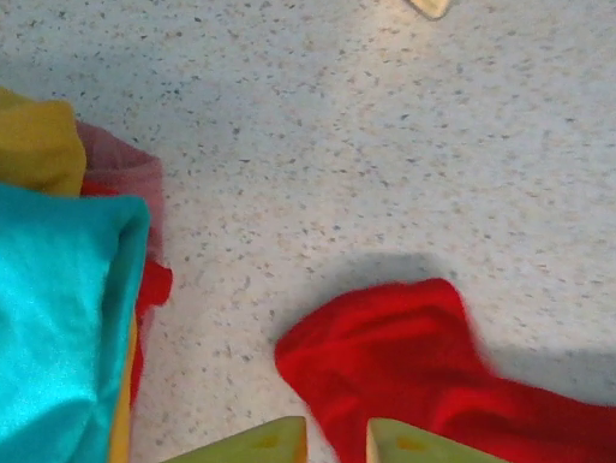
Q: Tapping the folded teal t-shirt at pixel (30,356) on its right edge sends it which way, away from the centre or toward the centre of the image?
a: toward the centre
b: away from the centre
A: b: away from the centre
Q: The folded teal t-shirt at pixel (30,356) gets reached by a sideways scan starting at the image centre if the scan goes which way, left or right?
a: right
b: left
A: b: left
